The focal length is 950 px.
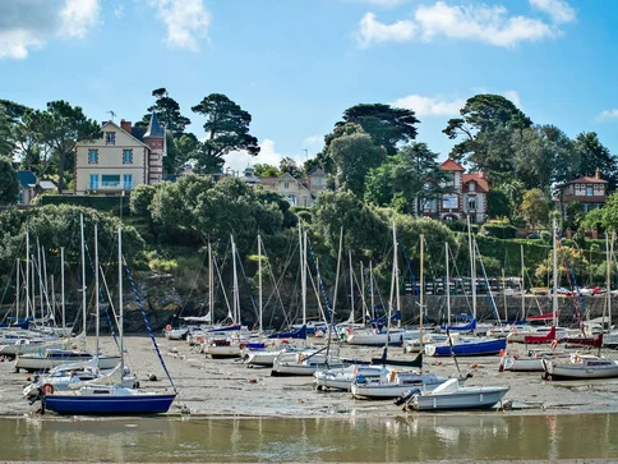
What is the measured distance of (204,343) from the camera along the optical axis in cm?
6145

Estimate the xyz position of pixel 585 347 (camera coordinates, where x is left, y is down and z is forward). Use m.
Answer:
(-16.47, 6.85, 57.20)

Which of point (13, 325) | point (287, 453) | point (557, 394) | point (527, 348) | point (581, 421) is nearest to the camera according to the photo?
point (287, 453)

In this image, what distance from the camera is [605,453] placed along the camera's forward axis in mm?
30274

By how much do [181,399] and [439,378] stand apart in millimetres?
10894

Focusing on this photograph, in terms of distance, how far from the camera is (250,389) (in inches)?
1737

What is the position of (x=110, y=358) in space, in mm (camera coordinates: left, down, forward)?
(10201, 6497, 48595)

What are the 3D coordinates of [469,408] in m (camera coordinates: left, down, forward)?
(-6.33, 6.97, 37.80)

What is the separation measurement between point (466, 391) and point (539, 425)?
3.66 meters

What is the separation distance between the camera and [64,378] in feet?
129

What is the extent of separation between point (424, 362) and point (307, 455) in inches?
1064

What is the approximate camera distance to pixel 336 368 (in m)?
46.2

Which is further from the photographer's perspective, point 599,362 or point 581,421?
point 599,362

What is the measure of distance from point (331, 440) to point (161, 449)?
224 inches

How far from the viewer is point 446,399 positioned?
3736 cm

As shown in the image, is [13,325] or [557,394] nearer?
[557,394]

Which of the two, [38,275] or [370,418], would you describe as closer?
[370,418]

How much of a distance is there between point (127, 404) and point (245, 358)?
21.9 meters

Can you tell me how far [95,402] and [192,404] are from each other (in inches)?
190

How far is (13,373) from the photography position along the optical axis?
4876 centimetres

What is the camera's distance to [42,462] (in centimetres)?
2790

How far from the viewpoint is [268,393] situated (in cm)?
4272

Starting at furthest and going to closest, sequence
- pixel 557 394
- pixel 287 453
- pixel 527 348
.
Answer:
pixel 527 348
pixel 557 394
pixel 287 453
